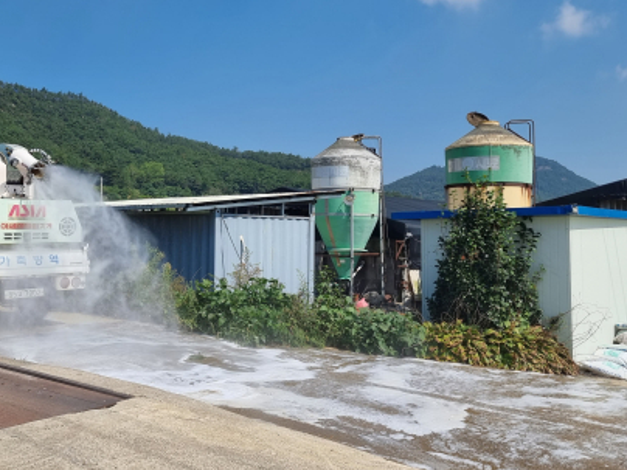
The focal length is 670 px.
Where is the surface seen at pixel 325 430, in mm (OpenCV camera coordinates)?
(100, 1787, 6194)

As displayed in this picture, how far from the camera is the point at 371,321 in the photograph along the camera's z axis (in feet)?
35.0

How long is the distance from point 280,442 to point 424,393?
2659 millimetres

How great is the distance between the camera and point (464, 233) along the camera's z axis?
11.2 meters

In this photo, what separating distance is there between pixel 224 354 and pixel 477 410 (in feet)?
13.1

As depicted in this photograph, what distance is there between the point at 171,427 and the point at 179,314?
21.2 ft

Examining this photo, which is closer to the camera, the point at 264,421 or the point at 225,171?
the point at 264,421

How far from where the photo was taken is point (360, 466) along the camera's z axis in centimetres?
519

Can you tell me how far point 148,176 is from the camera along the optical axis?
178 ft

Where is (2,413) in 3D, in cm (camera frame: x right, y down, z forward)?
(-297, 171, 626)

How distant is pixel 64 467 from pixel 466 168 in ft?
42.7

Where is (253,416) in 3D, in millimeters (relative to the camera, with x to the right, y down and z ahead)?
(-588, 1766, 6540)

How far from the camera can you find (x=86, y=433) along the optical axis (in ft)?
18.5

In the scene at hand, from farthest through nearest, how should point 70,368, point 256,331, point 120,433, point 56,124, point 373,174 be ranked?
1. point 56,124
2. point 373,174
3. point 256,331
4. point 70,368
5. point 120,433

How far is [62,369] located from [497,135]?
1181cm

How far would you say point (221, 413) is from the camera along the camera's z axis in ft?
21.2

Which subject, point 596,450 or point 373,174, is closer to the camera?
point 596,450

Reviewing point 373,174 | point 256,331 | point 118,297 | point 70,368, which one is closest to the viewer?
point 70,368

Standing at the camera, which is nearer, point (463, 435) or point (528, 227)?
point (463, 435)

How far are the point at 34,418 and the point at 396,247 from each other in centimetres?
1675

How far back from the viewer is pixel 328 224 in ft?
63.5

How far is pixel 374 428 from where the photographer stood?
6319 millimetres

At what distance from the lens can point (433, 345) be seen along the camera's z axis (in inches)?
409
